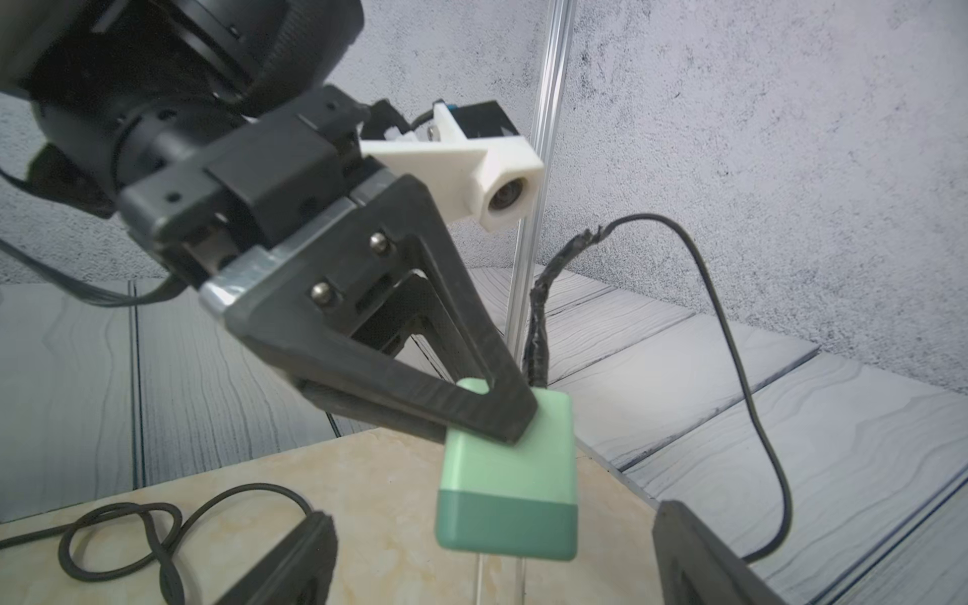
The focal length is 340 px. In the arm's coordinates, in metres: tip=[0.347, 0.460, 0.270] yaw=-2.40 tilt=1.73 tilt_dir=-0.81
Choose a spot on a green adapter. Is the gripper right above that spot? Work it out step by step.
Green adapter: at (508, 488)
Spot straight below the gripper: (481, 516)
Gap right in the image ≈ 0.007 m
Gap up in the image ≈ 0.003 m
Image right, in the arm's axes = (cos(yaw), sin(yaw)) = (cos(-2.40), sin(-2.40)) = (-0.737, -0.675)
Image up, in the arm's axes = (-sin(yaw), cos(yaw)) = (0.675, -0.737)
Move = gap right × image right + gap up × image up = 0.007 × (-0.737, -0.675) + 0.003 × (0.675, -0.737) = (-0.003, -0.007) m
Target = tip + move = (0.347, 0.460) + (-0.003, -0.007) = (0.344, 0.453) m
Length of the move = √((-0.003)² + (-0.007)²) = 0.008 m
Lined up (within 0.02 m)? 0.008 < 0.02, so yes
